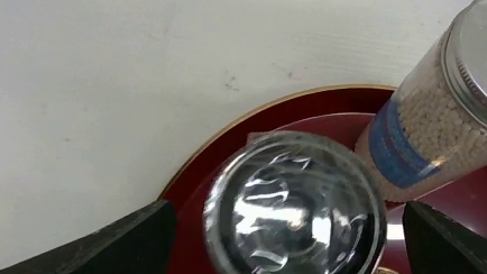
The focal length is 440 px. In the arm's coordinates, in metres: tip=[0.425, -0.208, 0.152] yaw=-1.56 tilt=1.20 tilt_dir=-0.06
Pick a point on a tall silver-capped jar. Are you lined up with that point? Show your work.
Tall silver-capped jar: pixel (295, 219)
Going straight down, the gripper lands at: (287, 212)
Error right in the image ≈ 0.003 m
Error up in the image ≈ -0.003 m
Image right, in the arm's axes = (cos(yaw), sin(yaw)) = (cos(-1.56), sin(-1.56)) = (0.011, -1.000)
Image up, in the arm's axes = (-sin(yaw), cos(yaw)) = (1.000, 0.011)
Move = error right × image right + error up × image up = 0.003 × (0.011, -1.000) + (-0.003) × (1.000, 0.011) = (-0.003, -0.003) m
New position = tip + move = (0.425, -0.208) + (-0.003, -0.003) = (0.422, -0.211) m
Length of the move = √((-0.003)² + (-0.003)²) = 0.004 m
Lined up (within 0.02 m)? 0.004 < 0.02, so yes
